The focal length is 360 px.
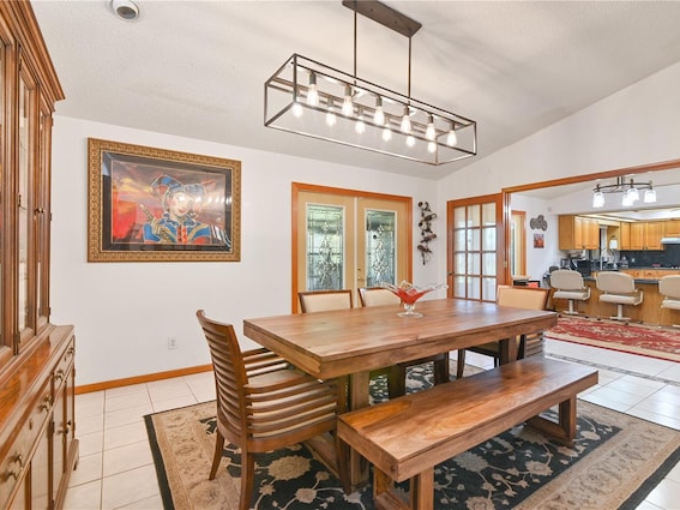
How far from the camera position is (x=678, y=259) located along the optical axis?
7.56 meters

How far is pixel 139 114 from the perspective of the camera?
3.09 m

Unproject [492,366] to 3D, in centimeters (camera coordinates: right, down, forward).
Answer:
(159, 116, 368)

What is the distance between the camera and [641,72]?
3.21 meters

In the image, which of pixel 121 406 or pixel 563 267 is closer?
pixel 121 406

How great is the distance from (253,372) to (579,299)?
654 cm

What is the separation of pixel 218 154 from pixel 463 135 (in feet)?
8.87

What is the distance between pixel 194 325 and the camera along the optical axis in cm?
360

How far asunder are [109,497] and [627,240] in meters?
10.3

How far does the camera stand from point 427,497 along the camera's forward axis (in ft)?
4.80

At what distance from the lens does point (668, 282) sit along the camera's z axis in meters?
5.11

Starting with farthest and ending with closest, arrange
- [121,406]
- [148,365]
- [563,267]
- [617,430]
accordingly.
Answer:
[563,267] > [148,365] > [121,406] > [617,430]

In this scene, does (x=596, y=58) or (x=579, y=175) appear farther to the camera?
(x=579, y=175)

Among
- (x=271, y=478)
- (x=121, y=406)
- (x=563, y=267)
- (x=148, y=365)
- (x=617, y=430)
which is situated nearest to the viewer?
(x=271, y=478)

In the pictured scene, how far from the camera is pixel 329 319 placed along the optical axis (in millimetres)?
2382

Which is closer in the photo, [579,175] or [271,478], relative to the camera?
[271,478]

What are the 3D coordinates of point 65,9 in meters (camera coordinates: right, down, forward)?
(-1.52, -1.37, 2.03)

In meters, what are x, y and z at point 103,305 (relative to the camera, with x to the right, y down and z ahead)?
(-2.07, 0.44, 3.21)

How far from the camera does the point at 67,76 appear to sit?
2585mm

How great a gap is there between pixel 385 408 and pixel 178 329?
2531 millimetres

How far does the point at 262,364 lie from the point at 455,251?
12.8 ft

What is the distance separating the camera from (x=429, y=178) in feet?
17.5

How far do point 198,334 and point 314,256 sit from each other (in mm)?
1581
